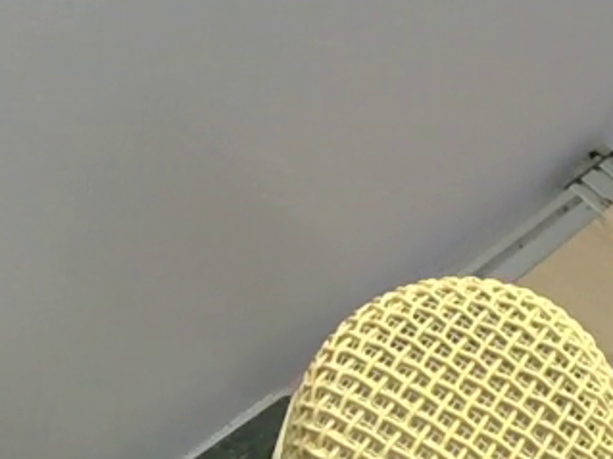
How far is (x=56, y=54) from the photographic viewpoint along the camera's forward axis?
31.8 centimetres

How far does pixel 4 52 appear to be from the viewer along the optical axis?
306 millimetres

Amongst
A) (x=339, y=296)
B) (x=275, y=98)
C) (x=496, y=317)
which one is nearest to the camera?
(x=496, y=317)

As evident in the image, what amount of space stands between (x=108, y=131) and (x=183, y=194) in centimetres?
6.8

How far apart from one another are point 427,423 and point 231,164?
12.98 inches

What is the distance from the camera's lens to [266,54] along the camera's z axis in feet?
1.285

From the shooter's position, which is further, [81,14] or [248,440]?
[81,14]

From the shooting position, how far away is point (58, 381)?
0.456 m

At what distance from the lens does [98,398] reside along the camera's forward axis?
49.1 centimetres

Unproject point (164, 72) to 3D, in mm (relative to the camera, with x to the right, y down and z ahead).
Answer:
(-54, -63, 358)

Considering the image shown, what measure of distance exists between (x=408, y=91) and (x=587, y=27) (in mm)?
197

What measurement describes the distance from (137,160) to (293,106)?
0.087m

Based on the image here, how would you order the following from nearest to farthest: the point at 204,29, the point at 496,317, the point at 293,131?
1. the point at 496,317
2. the point at 204,29
3. the point at 293,131

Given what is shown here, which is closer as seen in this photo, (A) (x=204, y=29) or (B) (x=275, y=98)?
(A) (x=204, y=29)

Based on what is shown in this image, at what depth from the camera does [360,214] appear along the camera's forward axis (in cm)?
55.8

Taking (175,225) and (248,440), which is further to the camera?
(175,225)

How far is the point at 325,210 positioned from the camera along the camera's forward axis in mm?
524

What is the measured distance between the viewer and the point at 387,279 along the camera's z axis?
0.655 metres

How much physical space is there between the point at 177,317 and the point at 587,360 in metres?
0.394

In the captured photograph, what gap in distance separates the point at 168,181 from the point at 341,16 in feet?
0.368

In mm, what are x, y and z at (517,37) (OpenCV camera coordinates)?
(139, -127, 538)

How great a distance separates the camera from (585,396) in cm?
11.1

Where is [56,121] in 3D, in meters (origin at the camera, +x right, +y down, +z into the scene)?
(-0.090, -0.039, 0.340)
